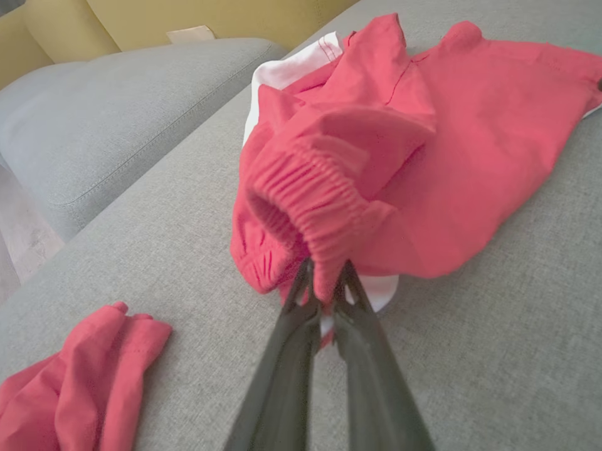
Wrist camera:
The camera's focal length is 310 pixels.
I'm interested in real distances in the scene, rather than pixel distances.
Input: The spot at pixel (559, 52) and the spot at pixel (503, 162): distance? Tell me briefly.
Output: Somewhere around 14.2 cm.
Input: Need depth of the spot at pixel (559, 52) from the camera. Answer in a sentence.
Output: That's 21.6 cm.
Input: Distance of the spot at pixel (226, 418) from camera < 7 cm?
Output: no
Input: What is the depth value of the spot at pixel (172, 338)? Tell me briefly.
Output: 17.3 cm from the camera.
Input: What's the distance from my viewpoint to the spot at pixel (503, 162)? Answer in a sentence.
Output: That's 16.0 cm.
